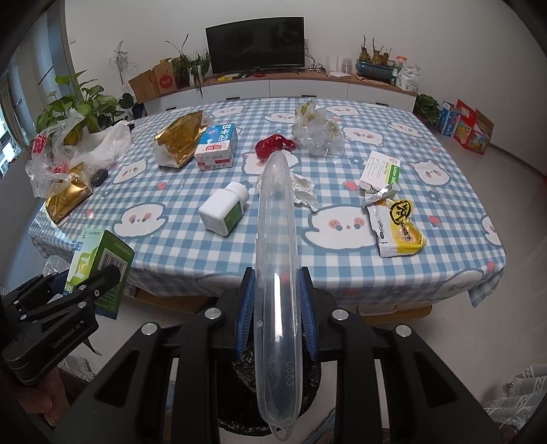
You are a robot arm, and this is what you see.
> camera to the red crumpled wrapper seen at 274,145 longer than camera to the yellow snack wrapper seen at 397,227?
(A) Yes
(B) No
A
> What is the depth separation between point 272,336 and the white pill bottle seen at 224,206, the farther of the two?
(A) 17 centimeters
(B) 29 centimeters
A
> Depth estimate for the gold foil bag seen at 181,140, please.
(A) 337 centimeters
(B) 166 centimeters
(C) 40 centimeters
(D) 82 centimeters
C
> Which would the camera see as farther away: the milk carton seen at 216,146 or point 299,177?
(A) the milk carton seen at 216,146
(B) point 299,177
A
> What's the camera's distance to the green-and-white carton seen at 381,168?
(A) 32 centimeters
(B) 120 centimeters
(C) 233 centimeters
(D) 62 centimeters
A
